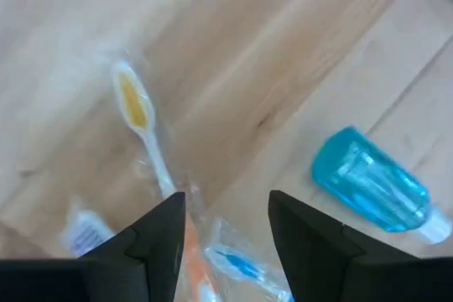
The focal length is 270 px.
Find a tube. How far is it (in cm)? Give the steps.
Location: (372, 181)
Edge pixels: (364, 216), (403, 169)
Size in the image = sqrt((403 - 364)^2 + (216 - 169)^2) = 61 px
True size ≈ 3.4 cm
Distance from the camera = focal length * true size / size in the image = 270 * 3.4 / 61 = 15.0 cm
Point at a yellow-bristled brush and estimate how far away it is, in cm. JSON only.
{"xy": [141, 126], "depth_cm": 13.3}
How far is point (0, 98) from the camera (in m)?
0.118
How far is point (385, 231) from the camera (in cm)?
16.0
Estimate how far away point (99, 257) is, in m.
0.057
